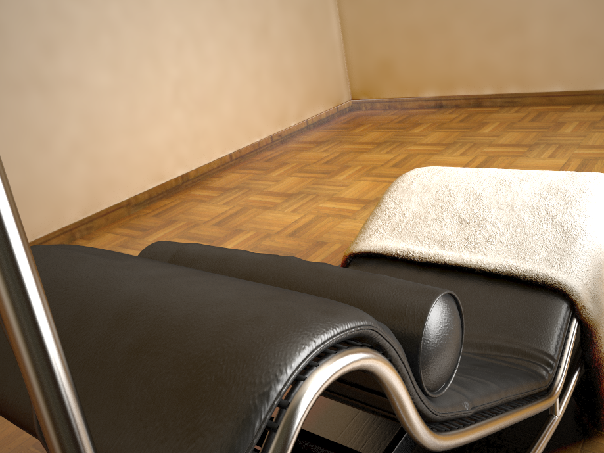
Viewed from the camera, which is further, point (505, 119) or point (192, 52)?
point (505, 119)

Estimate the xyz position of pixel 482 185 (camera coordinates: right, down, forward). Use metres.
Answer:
(0.49, -0.11, 1.58)

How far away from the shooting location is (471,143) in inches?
147

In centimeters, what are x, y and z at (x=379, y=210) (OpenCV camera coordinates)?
(22, -5, 165)

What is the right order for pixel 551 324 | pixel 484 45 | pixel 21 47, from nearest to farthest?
pixel 551 324 → pixel 21 47 → pixel 484 45

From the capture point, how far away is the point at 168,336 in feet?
1.81

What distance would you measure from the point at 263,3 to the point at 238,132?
102 centimetres

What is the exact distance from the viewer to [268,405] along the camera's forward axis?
1.54ft

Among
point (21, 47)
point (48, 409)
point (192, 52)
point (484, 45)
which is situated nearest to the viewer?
point (48, 409)

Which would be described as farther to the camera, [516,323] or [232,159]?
[232,159]

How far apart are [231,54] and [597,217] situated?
10.5 ft

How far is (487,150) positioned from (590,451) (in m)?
2.43

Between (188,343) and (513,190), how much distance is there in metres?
1.19

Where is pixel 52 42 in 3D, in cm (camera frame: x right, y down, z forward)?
(-134, -98, 303)

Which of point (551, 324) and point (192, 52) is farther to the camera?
point (192, 52)

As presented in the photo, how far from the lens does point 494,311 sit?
4.21ft

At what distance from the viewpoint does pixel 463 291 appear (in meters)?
1.35

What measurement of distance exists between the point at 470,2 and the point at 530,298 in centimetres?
368

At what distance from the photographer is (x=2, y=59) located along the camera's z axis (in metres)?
2.84

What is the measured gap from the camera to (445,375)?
726mm

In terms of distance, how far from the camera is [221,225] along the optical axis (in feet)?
10.2

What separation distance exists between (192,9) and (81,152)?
4.11ft

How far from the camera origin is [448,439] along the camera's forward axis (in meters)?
0.73
